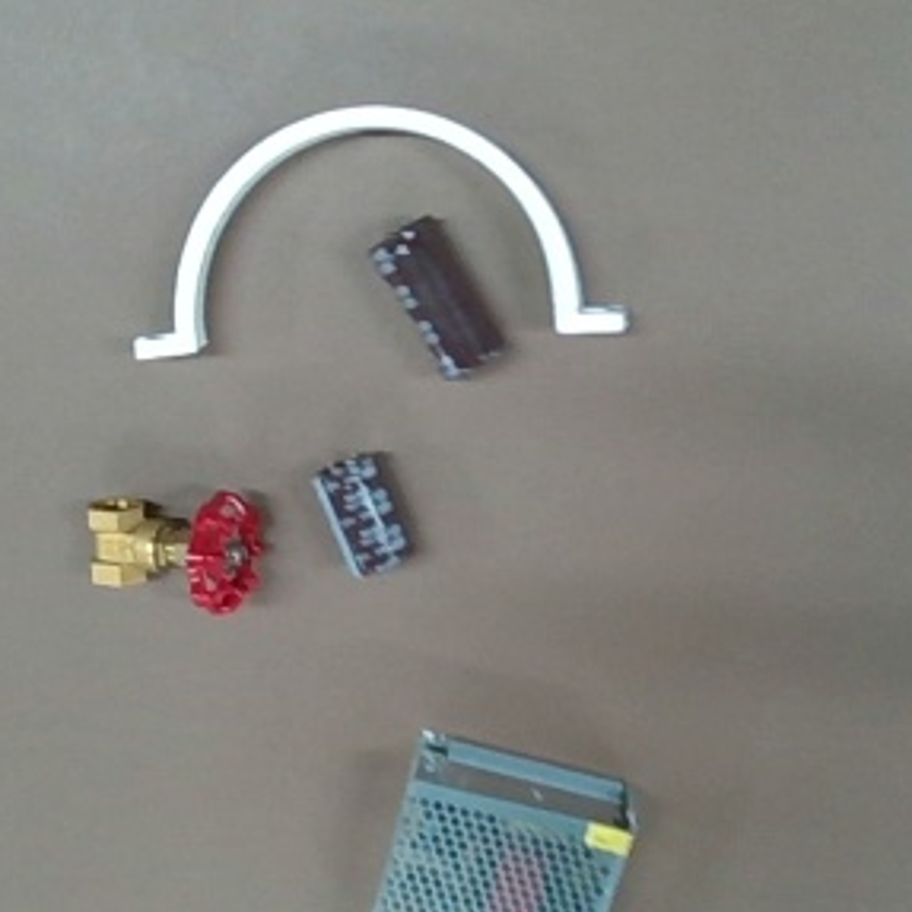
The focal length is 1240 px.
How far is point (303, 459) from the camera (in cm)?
53.6
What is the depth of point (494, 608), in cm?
55.1
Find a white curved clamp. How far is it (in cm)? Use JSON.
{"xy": [576, 319], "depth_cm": 49.0}
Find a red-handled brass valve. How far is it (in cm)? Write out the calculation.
Position in the image: (138, 541)
Endpoints: (95, 560), (260, 550)
Size in the image = sqrt((260 - 95)**2 + (560 - 550)**2) = 165 px
Actual size ~ 7.1 cm
Depth = focal length * actual size / size in the image = 1240 * 7.1 / 165 = 53.4 cm
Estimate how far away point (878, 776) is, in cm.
56.3
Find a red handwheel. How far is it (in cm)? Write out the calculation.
Position in the image: (224, 551)
Endpoints: (215, 615), (235, 492)
Size in the image = sqrt((235 - 215)**2 + (615 - 492)**2) = 125 px
Actual size ~ 5.2 cm
Depth = focal length * actual size / size in the image = 1240 * 5.2 / 125 = 51.6 cm
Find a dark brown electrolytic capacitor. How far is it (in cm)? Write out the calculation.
Position in the image: (421, 265)
Endpoints: (400, 233), (481, 362)
Size in the image = sqrt((481 - 400)**2 + (362 - 233)**2) = 152 px
Actual size ~ 6.0 cm
Depth = focal length * actual size / size in the image = 1240 * 6.0 / 152 = 48.9 cm
